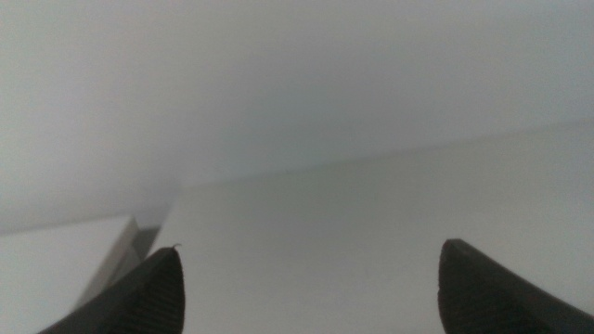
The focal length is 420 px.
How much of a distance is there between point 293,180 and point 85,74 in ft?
1.11

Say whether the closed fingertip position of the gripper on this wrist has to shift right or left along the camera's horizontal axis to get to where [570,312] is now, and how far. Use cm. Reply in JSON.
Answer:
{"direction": "right", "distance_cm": 4.6}

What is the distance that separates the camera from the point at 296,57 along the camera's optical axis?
0.60 m

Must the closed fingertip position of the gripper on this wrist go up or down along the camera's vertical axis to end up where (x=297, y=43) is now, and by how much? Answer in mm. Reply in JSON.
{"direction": "up", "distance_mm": 206}

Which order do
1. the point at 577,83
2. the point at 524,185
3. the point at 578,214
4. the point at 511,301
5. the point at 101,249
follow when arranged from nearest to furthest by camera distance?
the point at 511,301
the point at 578,214
the point at 524,185
the point at 101,249
the point at 577,83

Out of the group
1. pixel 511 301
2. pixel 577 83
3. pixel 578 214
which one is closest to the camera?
pixel 511 301

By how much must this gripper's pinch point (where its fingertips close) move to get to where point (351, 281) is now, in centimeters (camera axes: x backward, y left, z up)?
(-31.2, -4.7, -8.7)

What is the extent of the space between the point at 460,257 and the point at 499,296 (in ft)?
0.06

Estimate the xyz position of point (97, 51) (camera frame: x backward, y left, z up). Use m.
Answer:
(-0.591, 0.285, 0.165)

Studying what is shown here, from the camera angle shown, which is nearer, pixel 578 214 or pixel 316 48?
pixel 578 214

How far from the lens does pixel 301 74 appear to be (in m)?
0.61

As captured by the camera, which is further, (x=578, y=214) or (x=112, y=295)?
(x=578, y=214)

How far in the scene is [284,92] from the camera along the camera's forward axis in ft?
2.03

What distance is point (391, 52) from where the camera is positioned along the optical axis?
0.60 metres

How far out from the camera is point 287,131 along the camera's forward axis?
0.64 meters

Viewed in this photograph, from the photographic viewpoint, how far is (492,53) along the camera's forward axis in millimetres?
598

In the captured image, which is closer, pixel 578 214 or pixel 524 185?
pixel 578 214

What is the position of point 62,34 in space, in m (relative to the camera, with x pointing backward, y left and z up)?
(-0.581, 0.329, 0.186)

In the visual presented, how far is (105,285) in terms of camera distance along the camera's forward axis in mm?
539

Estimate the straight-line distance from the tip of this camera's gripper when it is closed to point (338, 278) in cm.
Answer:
33.2

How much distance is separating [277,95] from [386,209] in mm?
230

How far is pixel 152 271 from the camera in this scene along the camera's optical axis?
3.92 inches

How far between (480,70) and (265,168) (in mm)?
350

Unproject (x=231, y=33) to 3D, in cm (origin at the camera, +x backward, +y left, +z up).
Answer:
(-58.4, 9.7, 18.8)

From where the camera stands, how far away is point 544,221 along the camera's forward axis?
0.46 m

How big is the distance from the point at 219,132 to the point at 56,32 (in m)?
0.26

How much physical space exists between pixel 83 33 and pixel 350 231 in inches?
17.76
